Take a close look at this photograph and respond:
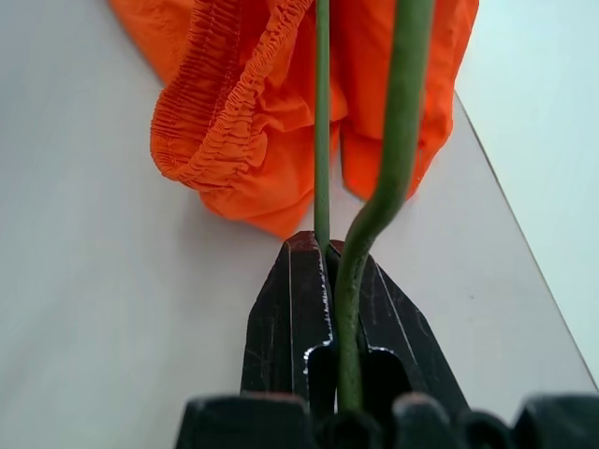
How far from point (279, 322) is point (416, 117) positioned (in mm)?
40

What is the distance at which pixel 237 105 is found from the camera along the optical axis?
0.424 ft

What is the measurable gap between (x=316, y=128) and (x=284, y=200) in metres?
0.086

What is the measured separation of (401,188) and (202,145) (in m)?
0.095

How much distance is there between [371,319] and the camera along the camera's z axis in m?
0.062

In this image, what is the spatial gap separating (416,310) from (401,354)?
1.1 cm

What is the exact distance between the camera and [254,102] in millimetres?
135

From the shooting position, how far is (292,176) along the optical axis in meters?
0.185

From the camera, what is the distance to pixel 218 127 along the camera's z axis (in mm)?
131

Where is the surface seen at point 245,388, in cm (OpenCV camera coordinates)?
(-0.7, 2.5, 5.5)

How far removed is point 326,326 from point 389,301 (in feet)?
0.045

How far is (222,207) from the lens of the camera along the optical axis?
169mm

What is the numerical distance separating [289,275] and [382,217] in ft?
0.073

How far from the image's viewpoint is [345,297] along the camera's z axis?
2.54 inches

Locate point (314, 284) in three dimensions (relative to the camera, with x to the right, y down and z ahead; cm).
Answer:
(0.4, 1.1, 6.8)

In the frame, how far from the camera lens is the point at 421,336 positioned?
61mm

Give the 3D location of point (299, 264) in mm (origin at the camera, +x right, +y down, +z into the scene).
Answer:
(1, 8, 73)

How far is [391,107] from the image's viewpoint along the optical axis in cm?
5.8
